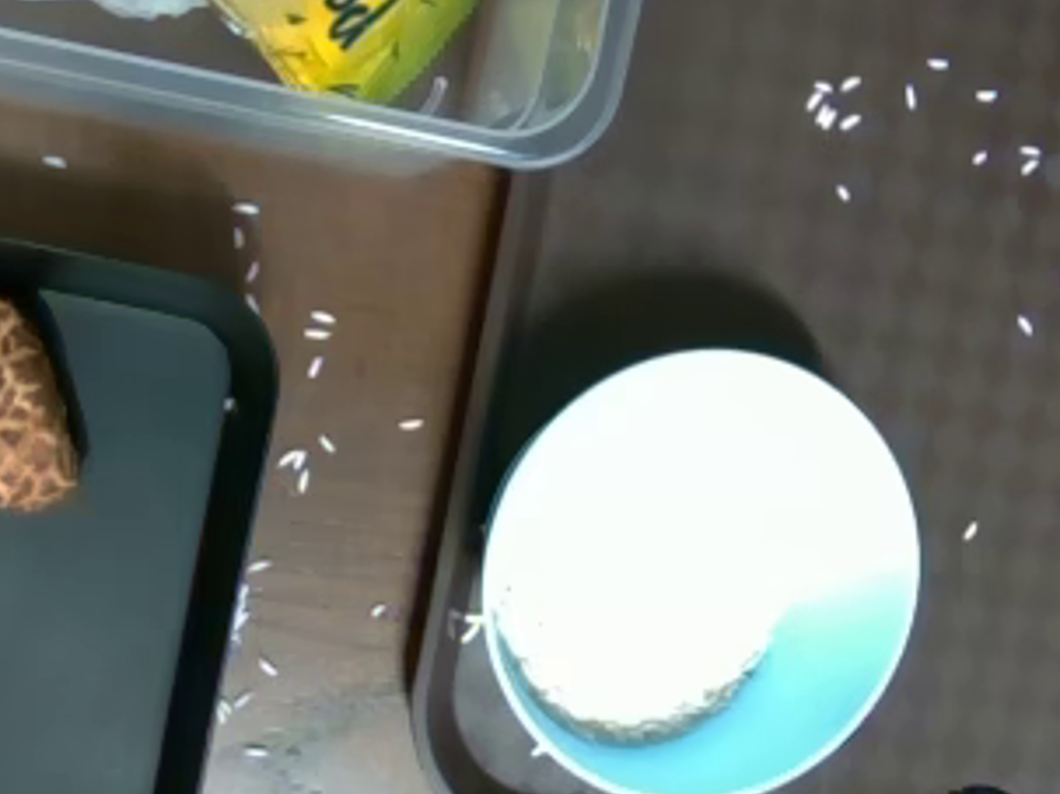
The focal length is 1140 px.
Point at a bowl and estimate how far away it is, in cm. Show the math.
Position in the image: (704, 480)
Endpoints: (484, 578), (918, 578)
Apparent size = 918 - 484 = 434 px
Physical size ≈ 11.6 cm
Depth = focal length × physical size / apparent size = 1140 × 11.6 / 434 = 30.5 cm
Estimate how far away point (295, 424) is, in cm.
32.0
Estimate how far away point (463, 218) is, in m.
0.321
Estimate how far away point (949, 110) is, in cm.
34.0
